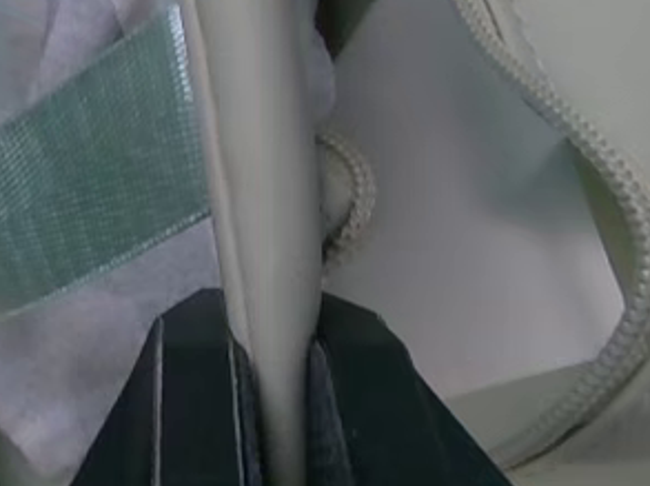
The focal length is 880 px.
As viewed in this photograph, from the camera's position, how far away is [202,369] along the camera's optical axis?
0.238 feet

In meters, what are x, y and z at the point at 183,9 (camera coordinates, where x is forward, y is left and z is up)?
(0.080, 0.013, 0.021)

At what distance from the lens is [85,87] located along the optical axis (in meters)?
0.095

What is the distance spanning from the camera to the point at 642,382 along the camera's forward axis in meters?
0.099

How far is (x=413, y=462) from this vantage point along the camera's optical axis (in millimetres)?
67

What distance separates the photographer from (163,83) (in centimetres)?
8.9

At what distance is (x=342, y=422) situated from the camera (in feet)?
0.225

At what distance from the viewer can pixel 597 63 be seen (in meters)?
0.116

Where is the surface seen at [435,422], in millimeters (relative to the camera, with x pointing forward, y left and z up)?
(71, -8, -14)

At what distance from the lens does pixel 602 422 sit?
99mm

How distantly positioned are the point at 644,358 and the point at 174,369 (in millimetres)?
52

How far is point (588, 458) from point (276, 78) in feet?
0.182

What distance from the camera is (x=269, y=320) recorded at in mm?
76

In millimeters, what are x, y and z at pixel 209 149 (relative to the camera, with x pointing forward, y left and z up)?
(79, 11, 8)
